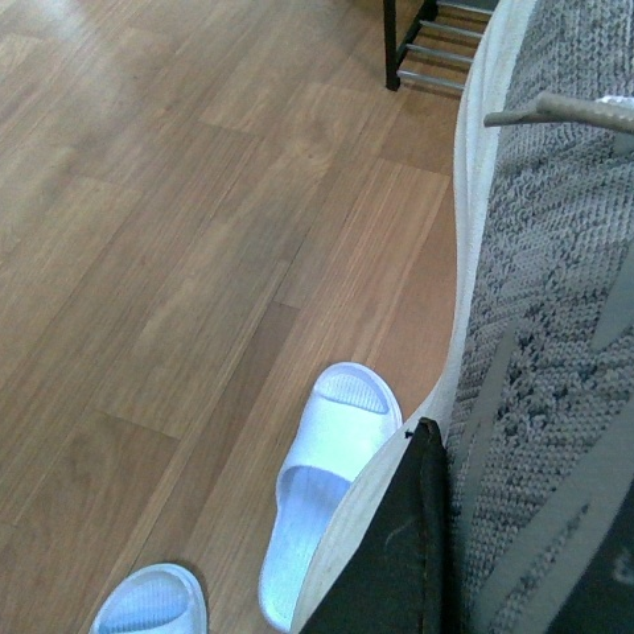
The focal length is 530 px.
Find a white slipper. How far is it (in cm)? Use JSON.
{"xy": [350, 416], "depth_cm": 48.9}
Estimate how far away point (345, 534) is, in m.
0.107
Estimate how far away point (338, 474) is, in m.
0.459
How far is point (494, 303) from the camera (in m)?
0.090
